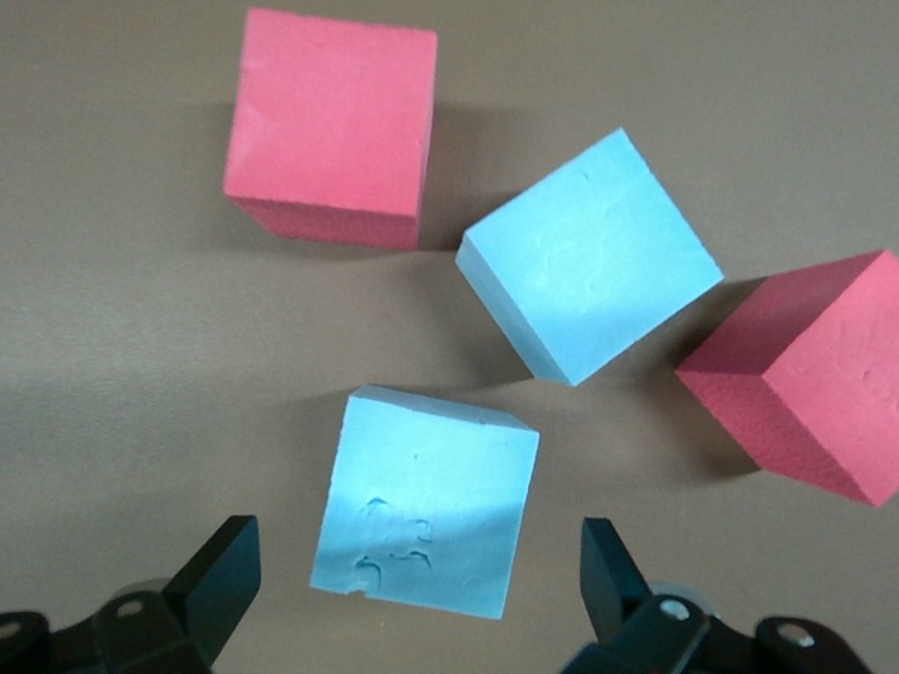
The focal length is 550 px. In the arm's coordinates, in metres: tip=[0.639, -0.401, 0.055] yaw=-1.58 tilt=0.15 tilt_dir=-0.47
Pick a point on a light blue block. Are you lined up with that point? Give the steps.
Light blue block: pixel (424, 500)
Where the gripper would land: (419, 548)
Offset right in the image ≈ 0.002 m
Offset up in the image ≈ 0.016 m
Image right, in the arm's axes = (cos(yaw), sin(yaw)) = (cos(-1.58), sin(-1.58)) = (-0.009, -1.000)
Image up, in the arm's axes = (-sin(yaw), cos(yaw)) = (1.000, -0.009)
Move = offset right × image right + offset up × image up = 0.002 × (-0.009, -1.000) + 0.016 × (1.000, -0.009) = (0.016, -0.002) m
New position = tip + move = (0.639, -0.401) + (0.016, -0.002) = (0.655, -0.403) m
Length of the move = √(0.016² + (-0.002)²) = 0.016 m
Lined up (within 0.02 m)? 0.016 < 0.02, so yes
